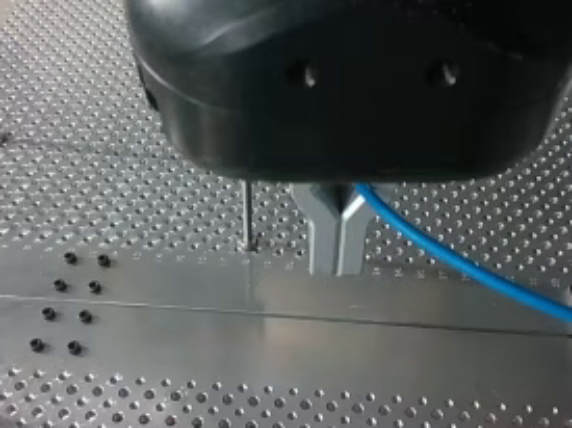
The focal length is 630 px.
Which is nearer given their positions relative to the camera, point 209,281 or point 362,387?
point 362,387

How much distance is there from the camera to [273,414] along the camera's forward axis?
1.574ft

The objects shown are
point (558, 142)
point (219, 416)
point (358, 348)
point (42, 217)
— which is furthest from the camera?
point (558, 142)

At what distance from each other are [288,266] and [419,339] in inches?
5.23

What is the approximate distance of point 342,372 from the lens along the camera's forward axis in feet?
1.66

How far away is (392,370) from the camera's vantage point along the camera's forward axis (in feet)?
1.66

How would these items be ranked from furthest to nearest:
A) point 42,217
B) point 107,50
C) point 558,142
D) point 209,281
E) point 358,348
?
point 107,50 → point 558,142 → point 42,217 → point 209,281 → point 358,348

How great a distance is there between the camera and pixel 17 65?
0.77m

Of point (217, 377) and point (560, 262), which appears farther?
point (560, 262)

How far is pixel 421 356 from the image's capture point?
51.6cm

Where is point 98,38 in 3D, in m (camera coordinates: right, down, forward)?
(-0.240, -0.226, 0.819)

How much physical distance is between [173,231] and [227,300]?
9.6cm

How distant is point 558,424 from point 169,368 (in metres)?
0.30

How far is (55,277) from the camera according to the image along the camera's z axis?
56.2 cm

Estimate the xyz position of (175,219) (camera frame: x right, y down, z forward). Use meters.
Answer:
(-0.107, 0.005, 0.612)

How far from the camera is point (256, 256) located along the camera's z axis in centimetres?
58.5

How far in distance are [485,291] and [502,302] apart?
1.7cm

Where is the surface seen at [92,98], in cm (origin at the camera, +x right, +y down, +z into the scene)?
(-22.4, -13.3, 73.6)

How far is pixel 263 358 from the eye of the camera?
1.683ft

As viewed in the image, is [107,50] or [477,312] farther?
[107,50]

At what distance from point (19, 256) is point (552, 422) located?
0.47 meters

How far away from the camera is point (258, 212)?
2.034 ft

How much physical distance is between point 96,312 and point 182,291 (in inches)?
2.89
